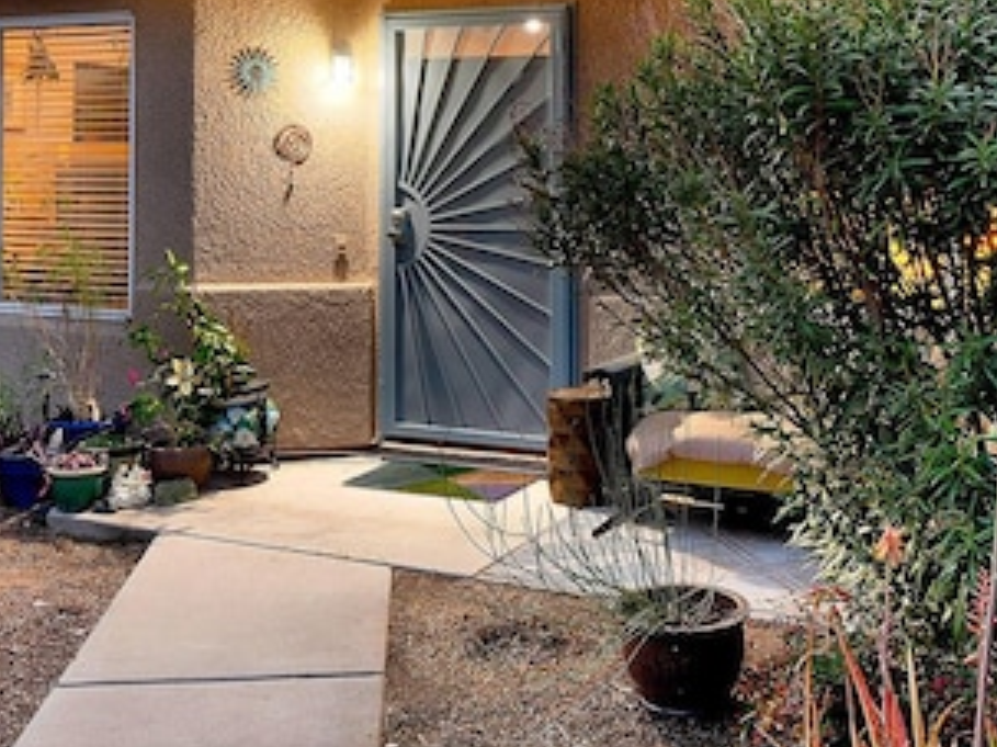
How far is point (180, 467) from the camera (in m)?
6.25
